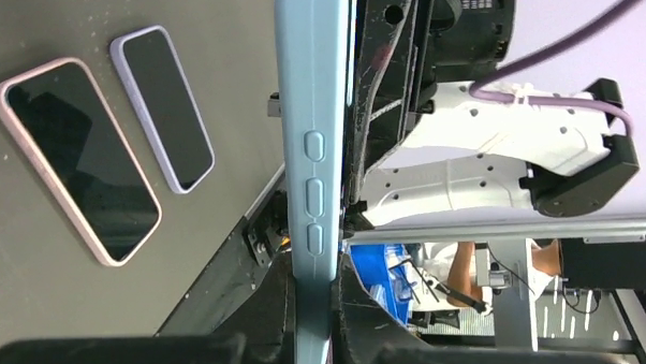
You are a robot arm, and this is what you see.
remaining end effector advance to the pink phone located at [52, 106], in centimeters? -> 15.3 centimeters
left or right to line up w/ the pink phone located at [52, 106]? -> Left
